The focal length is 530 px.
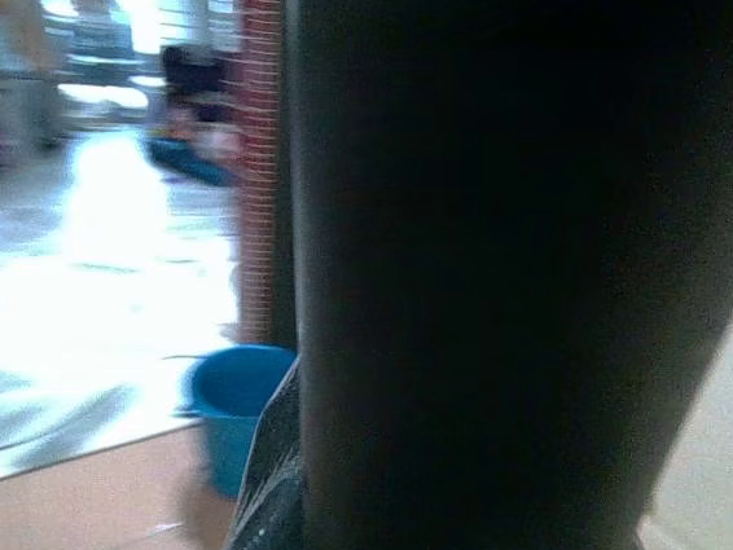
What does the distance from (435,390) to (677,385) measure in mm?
28

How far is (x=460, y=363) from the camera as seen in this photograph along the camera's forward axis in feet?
0.200

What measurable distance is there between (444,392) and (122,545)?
3.469 feet

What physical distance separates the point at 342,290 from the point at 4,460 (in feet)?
4.151

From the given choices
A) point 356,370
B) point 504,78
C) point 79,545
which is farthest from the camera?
point 79,545

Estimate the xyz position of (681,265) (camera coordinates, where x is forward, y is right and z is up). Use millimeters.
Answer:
(53, 31, 1)

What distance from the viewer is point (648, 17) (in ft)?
0.152

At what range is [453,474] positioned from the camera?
0.067 meters

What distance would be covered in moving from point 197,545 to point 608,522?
1.026m

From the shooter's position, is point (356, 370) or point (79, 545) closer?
point (356, 370)

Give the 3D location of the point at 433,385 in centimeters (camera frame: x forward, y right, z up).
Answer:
(6.4, 0.8, -1.3)

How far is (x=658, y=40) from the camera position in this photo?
0.152ft

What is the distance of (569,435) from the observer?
0.061 meters

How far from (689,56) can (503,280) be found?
25 millimetres

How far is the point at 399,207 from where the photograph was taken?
5.3cm

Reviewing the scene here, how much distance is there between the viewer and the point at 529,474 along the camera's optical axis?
6.4 cm

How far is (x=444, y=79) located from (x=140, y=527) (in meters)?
1.097

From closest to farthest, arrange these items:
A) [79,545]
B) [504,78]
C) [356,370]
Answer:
[504,78] → [356,370] → [79,545]

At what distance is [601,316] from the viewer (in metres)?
0.055

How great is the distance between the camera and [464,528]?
0.220 ft

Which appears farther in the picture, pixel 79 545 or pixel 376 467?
pixel 79 545

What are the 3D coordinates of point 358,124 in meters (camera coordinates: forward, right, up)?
(0.053, -0.001, 0.015)
